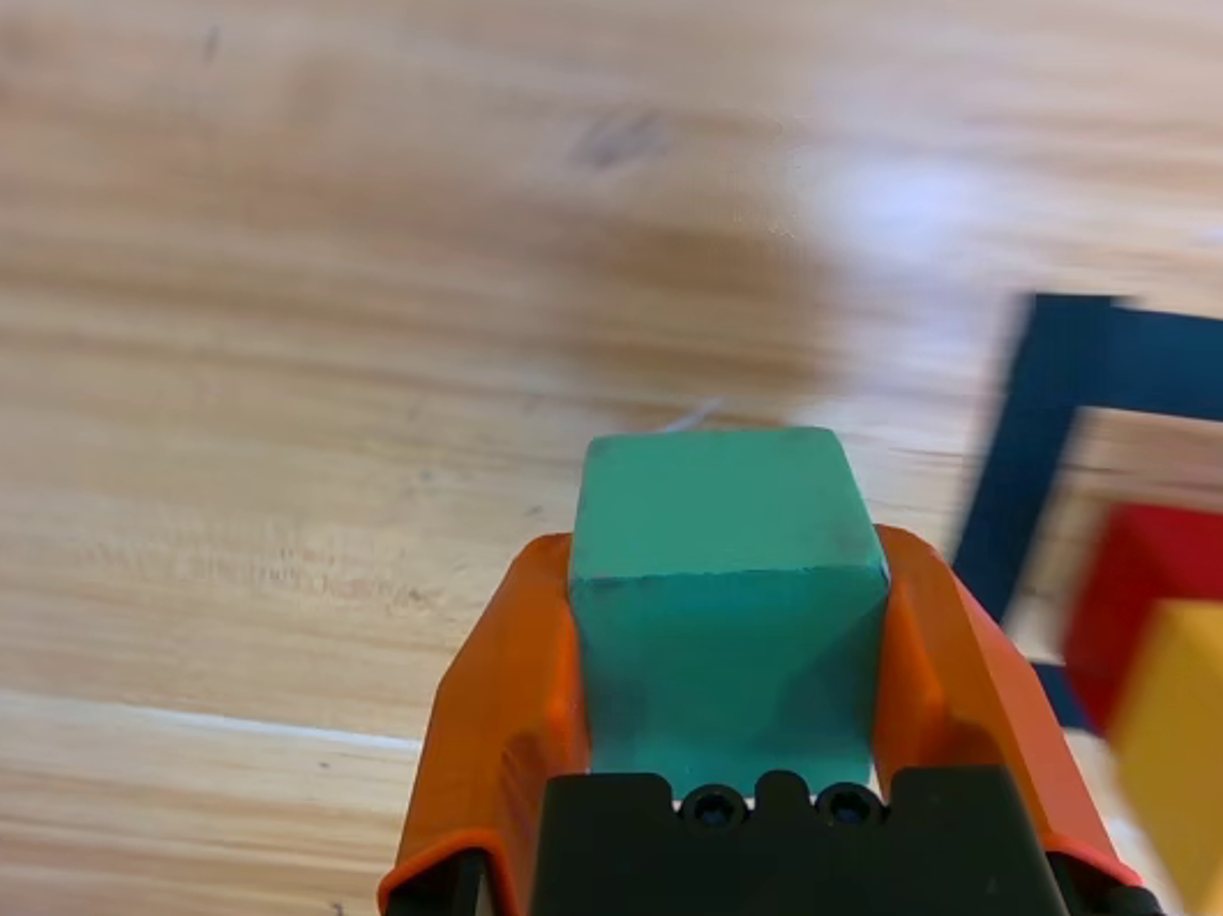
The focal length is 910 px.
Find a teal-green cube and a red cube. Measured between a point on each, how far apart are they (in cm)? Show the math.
Teal-green cube: pixel (725, 557), depth ≈ 11.9 cm
Red cube: pixel (1161, 552), depth ≈ 17.0 cm
Offset in the image plane ≈ 8.6 cm
Depth offset = 17.0 - 11.9 = 5.1 cm
Total distance = √(offset in the image plane² + depth offset²) = √(8.6² + 5.1²) = 10.0 cm
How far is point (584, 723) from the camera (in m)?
0.123
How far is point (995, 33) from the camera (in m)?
0.148
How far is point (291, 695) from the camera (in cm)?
22.1
